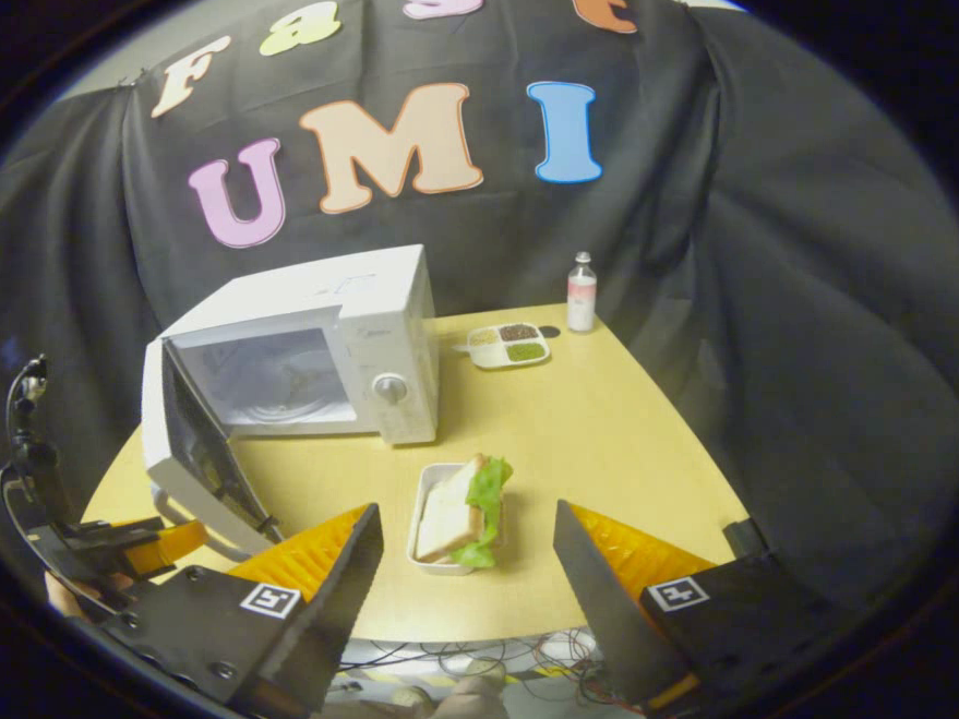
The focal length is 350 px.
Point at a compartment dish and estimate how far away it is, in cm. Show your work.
Position in the image: (508, 346)
Edges: (465, 351), (546, 341)
Apparent span = √((546 − 465)² + (351 − 341)²) = 82 px
True span ≈ 17.0 cm
Distance = focal length × true span / apparent span = 350 × 17.0 / 82 = 72.6 cm
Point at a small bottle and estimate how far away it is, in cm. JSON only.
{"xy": [583, 290], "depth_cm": 67.9}
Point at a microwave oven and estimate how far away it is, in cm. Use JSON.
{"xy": [334, 335], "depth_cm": 42.8}
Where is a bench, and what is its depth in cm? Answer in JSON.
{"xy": [595, 421], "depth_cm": 51.4}
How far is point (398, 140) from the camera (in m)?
0.58
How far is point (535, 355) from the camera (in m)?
0.67
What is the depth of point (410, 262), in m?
0.53
